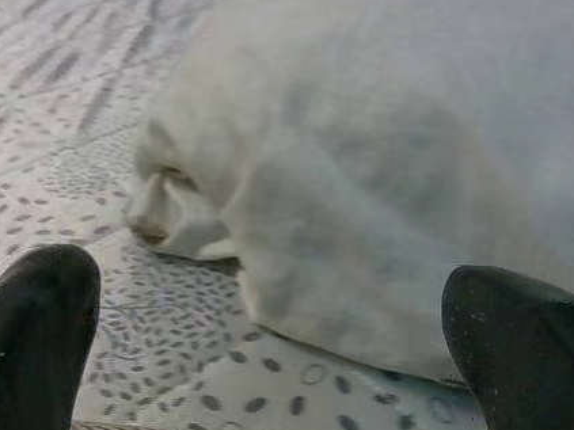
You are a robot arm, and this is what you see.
- Let me know how far beyond the spot at pixel (x=561, y=415) the spot at pixel (x=211, y=98) sits along the viewing direction. [m]
- ~0.152 metres.
- which of the spot at pixel (x=140, y=402) and the spot at pixel (x=510, y=221) does the camera see from farther away
- The spot at pixel (x=140, y=402).
- For the spot at pixel (x=269, y=387) and the spot at pixel (x=38, y=280), how much farther from the camera is the first? [m]
- ~0.142 metres.
- what is distance of the spot at pixel (x=223, y=87) to the camera
[m]
- ~0.219 metres.
- How far off is the spot at pixel (x=561, y=415) from the spot at pixel (x=223, y=87)? [m]
- ~0.177 metres.
